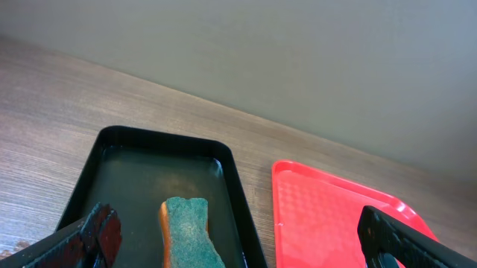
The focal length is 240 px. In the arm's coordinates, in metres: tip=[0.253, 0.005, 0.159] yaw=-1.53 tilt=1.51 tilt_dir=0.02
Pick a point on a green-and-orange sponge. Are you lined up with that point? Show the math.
Green-and-orange sponge: at (189, 231)
Going straight down, the gripper lands: below the image
Offset right in the image ≈ -0.004 m
Offset up in the image ≈ 0.102 m
Image right, in the arm's axes = (cos(yaw), sin(yaw)) = (cos(-1.53), sin(-1.53)) = (0.041, -0.999)
Image up, in the arm's axes = (-sin(yaw), cos(yaw)) = (0.999, 0.041)
Move = offset right · image right + offset up · image up = -0.004 · (0.041, -0.999) + 0.102 · (0.999, 0.041) = (0.102, 0.008) m
Target = tip + move = (0.253, 0.005) + (0.102, 0.008) = (0.355, 0.013) m
Distance to move = √(0.102² + 0.008²) = 0.102 m
Lined up (within 0.02 m)? 0.102 ≥ 0.02, so no
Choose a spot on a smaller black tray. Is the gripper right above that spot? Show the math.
Smaller black tray: at (141, 167)
Going straight down, the gripper lands: below the image
Offset right in the image ≈ -0.086 m
Offset up in the image ≈ 0.204 m
Image right, in the arm's axes = (cos(yaw), sin(yaw)) = (cos(-1.53), sin(-1.53)) = (0.041, -0.999)
Image up, in the arm's axes = (-sin(yaw), cos(yaw)) = (0.999, 0.041)
Move = offset right · image right + offset up · image up = -0.086 · (0.041, -0.999) + 0.204 · (0.999, 0.041) = (0.200, 0.094) m
Target = tip + move = (0.253, 0.005) + (0.200, 0.094) = (0.453, 0.099) m
Distance to move = √(0.200² + 0.094²) = 0.221 m
Lined up (within 0.02 m)? 0.221 ≥ 0.02, so no
